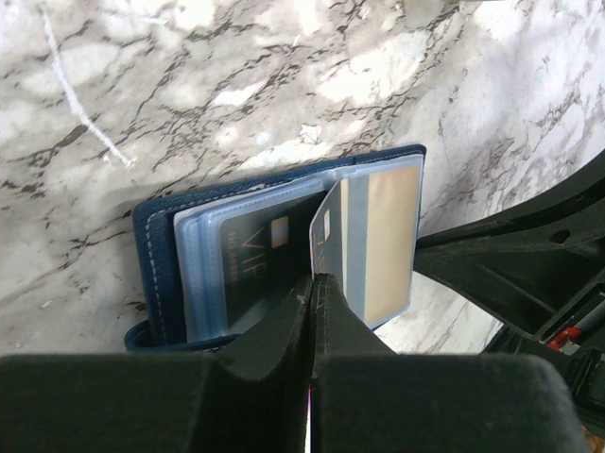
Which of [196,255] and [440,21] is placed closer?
[196,255]

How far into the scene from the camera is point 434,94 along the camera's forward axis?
217mm

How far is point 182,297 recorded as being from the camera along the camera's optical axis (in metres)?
0.14

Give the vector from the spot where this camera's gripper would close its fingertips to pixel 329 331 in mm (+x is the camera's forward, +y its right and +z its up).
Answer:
(-59, 1, -3)

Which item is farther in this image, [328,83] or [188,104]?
[328,83]

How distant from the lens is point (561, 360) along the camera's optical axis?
1.244 feet

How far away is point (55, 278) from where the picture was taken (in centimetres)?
12.2

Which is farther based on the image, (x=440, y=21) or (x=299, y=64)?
(x=440, y=21)

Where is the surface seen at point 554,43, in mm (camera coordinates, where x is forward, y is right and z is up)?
(304, 197, 143)

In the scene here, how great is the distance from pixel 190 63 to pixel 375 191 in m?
0.10

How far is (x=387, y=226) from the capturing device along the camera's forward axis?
204 mm

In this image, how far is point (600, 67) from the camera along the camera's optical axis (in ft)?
1.30

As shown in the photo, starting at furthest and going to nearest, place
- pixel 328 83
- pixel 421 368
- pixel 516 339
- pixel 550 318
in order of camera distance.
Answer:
pixel 516 339
pixel 550 318
pixel 328 83
pixel 421 368

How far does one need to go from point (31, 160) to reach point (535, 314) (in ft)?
0.75

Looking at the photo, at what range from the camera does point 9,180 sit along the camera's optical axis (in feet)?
0.36

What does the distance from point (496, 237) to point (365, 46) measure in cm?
11.6

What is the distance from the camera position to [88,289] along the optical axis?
0.13 metres

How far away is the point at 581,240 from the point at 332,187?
0.12 m

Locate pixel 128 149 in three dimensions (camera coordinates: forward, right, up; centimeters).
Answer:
(12.5, -5.1, 2.3)

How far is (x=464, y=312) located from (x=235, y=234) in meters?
0.26

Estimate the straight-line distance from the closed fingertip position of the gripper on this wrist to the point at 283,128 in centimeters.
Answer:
6.0

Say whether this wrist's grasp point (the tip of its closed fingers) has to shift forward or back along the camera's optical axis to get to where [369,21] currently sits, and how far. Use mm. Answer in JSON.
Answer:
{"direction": "forward", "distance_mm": 23}

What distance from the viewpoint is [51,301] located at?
0.12 meters

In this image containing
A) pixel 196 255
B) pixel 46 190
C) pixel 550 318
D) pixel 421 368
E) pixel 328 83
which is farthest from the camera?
pixel 550 318

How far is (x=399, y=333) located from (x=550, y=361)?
231 millimetres

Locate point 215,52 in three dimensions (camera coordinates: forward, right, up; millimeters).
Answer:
(133, -28, 56)

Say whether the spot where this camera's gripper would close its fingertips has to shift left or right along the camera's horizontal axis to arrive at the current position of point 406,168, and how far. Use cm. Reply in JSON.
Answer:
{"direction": "right", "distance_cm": 4.6}
